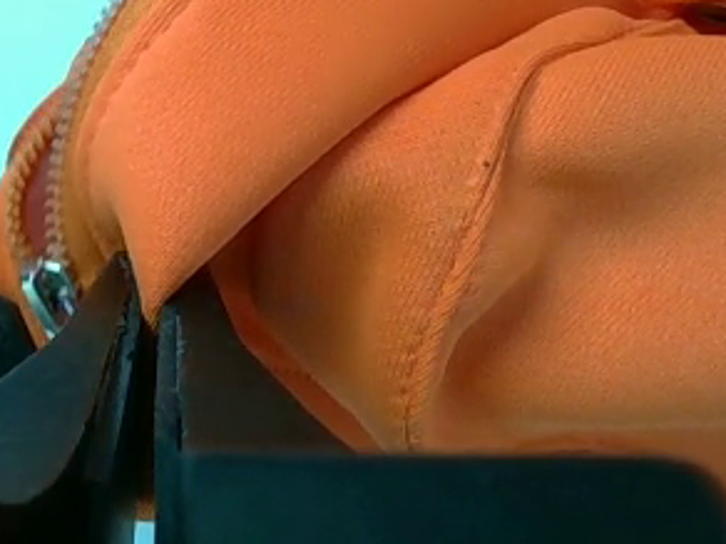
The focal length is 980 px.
Find the real distance, not the image one, between pixel (717, 237) and pixel (687, 237). -> Roughly 0.4 centimeters.
Less than 8 centimeters between the lens and pixel (503, 284)? True or false? -> False.
Compute the depth of pixel (8, 309) in camera coordinates. -> Roughly 15.9 centimeters.
Checking: how far is pixel (687, 237) from my camera right now? -> Roughly 14.4 centimeters.
